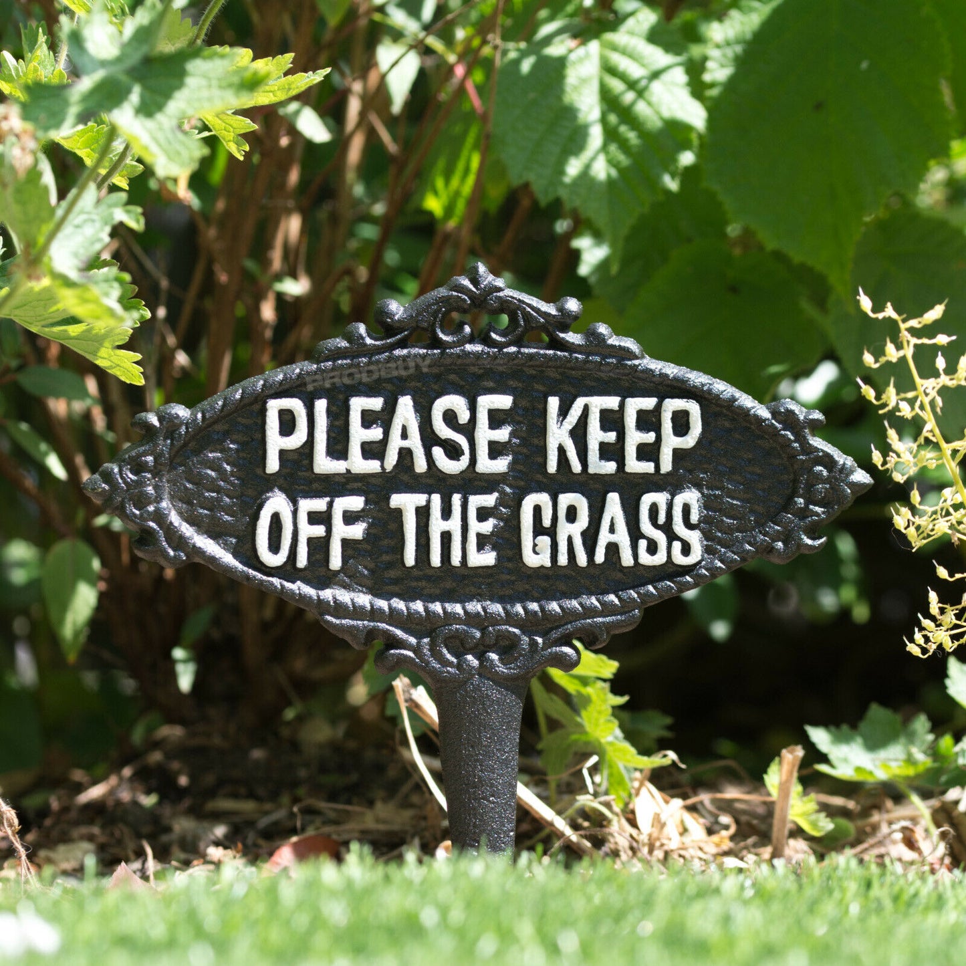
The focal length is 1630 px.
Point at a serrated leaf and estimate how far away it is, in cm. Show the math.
Pixel: (145, 91)
Endpoints: (27, 90), (253, 93)
Size in the image = √((253 - 27)² + (93 - 90)²) = 226 px
True size ≈ 5.6 cm
Distance from the camera = focal length × true size / size in the image = 1630 × 5.6 / 226 = 40.4 cm
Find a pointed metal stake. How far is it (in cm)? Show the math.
Pixel: (480, 759)
Endpoints: (478, 674), (488, 850)
Size in the image = √((488 - 478)² + (850 - 674)²) = 176 px
True size ≈ 5.3 cm
Distance from the camera = focal length × true size / size in the image = 1630 × 5.3 / 176 = 49.1 cm
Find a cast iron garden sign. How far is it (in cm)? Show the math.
Pixel: (479, 503)
Endpoints: (102, 503), (868, 485)
Size in the image = √((868 - 102)² + (503 - 485)²) = 766 px
True size ≈ 22.9 cm
Distance from the camera = focal length × true size / size in the image = 1630 × 22.9 / 766 = 48.7 cm
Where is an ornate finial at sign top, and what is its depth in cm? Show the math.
Pixel: (491, 334)
Endpoints: (323, 343), (638, 346)
Size in the image = √((638 - 323)² + (346 - 343)²) = 315 px
True size ≈ 9.3 cm
Distance from the camera = focal length × true size / size in the image = 1630 × 9.3 / 315 = 48.1 cm
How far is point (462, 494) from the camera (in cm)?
48.8
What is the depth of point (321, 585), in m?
0.487
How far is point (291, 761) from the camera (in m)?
0.647
